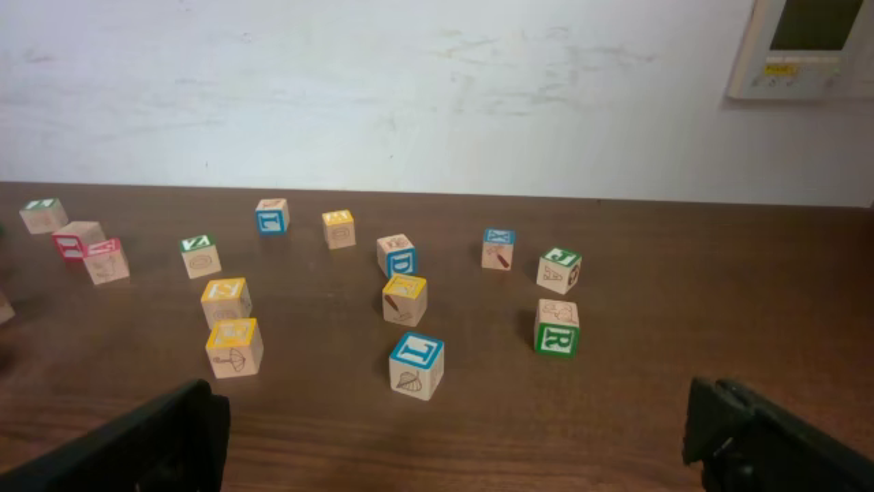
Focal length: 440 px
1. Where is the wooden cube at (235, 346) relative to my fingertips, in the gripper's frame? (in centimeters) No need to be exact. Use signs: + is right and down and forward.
(-14, 13, 18)
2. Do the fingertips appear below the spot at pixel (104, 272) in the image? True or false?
True.
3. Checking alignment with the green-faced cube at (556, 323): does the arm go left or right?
right
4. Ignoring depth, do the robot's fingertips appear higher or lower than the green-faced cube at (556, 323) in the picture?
Lower.
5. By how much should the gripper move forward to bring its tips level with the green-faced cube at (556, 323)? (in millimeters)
212
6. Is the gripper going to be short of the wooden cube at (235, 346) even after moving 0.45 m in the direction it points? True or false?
False.
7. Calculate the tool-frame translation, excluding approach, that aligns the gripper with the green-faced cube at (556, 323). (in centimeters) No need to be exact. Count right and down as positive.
(9, 12)
